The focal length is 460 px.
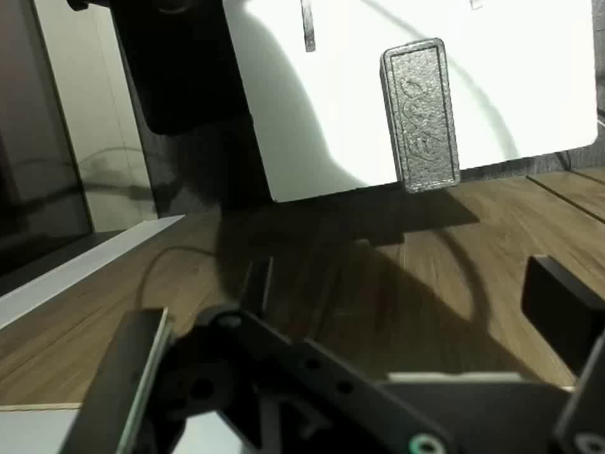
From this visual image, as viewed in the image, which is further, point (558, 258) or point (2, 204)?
point (2, 204)

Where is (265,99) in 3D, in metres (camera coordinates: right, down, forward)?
(-0.035, -0.121, 0.440)

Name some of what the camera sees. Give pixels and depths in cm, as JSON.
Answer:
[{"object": "white plate", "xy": [319, 119], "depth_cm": 43.4}, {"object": "eraser", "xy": [421, 116], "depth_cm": 41.4}]

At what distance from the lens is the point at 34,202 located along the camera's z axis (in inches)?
48.86

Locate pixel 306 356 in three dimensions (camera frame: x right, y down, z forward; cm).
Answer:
(0.1, 2.6, 9.3)

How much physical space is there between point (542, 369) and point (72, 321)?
64.1 cm

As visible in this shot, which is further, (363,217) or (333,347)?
(363,217)

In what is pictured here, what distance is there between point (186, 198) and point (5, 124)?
47.3cm

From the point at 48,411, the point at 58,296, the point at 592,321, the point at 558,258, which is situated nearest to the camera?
the point at 592,321

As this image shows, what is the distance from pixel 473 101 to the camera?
40.3 cm

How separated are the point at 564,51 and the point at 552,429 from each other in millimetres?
395

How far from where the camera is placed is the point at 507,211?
2.776 ft

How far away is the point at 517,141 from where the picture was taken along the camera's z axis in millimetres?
405

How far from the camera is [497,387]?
0.303ft

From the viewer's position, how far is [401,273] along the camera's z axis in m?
0.658

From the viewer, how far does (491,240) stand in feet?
2.335

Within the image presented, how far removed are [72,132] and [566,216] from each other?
4.202 ft

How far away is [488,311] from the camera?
0.505 meters
